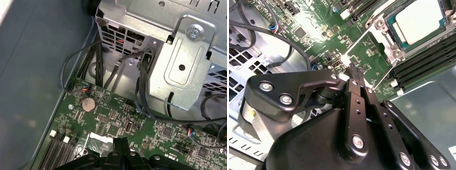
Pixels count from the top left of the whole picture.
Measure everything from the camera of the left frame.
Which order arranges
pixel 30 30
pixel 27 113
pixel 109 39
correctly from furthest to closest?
pixel 109 39 > pixel 27 113 > pixel 30 30

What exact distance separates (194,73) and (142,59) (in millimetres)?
53

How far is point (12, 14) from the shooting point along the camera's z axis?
0.231 ft

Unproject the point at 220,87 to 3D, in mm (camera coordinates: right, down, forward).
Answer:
(146, 2, 189)

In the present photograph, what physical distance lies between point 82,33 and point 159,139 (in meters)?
0.187

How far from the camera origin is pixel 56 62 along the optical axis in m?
0.153

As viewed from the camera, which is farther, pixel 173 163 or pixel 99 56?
pixel 99 56

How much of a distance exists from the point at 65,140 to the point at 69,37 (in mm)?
133

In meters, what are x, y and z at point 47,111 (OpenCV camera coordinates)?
(-0.085, 0.032, 0.181)

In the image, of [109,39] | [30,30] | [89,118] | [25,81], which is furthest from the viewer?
[89,118]

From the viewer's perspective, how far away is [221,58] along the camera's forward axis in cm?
13.3

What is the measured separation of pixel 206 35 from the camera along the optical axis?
13.3cm

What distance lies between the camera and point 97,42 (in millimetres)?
205

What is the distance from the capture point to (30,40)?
94 millimetres

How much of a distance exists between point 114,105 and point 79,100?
5.2 cm

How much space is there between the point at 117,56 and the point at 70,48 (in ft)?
0.282

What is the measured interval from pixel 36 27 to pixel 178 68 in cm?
12.1

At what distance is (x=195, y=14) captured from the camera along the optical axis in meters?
0.135

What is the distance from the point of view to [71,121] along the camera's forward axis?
0.209 metres

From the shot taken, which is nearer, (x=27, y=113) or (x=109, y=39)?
(x=27, y=113)

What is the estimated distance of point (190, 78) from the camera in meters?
0.130

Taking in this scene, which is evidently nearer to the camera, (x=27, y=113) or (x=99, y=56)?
(x=27, y=113)

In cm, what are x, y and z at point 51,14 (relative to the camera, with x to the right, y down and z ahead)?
(-4.7, -5.4, 10.6)
